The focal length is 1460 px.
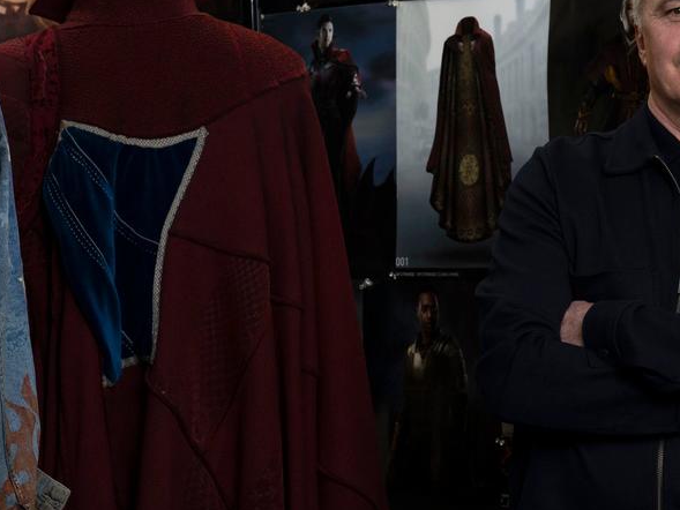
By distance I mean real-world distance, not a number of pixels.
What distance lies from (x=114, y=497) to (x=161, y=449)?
11 cm

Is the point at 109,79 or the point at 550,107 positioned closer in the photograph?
the point at 109,79

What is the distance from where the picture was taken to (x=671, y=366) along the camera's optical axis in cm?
182

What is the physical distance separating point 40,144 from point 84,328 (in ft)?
0.93

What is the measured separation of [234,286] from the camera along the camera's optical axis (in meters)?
2.26

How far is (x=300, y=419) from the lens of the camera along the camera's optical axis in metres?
2.28

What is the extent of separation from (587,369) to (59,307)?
2.70ft

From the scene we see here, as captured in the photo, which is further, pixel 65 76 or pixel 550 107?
pixel 550 107

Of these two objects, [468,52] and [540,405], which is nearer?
[540,405]

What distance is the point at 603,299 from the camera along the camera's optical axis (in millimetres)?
2021

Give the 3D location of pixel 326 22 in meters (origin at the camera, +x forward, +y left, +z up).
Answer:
(3.07, 0.03, 0.49)

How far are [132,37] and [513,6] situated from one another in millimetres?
852

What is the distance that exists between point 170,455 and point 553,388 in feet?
2.08

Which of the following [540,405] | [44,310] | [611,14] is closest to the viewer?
[540,405]

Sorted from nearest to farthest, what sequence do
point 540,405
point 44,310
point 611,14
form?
point 540,405 → point 44,310 → point 611,14

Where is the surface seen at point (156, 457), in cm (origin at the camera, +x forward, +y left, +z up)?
(221, 27, -30)

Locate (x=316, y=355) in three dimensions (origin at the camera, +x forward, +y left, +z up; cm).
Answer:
(232, 4, -16)

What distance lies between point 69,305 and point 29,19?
147cm

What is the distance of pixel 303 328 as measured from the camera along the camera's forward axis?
7.54ft

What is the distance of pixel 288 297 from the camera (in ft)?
7.50

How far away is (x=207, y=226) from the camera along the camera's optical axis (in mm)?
2250

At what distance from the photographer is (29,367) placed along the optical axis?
6.95ft

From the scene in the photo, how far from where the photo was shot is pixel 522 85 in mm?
2810
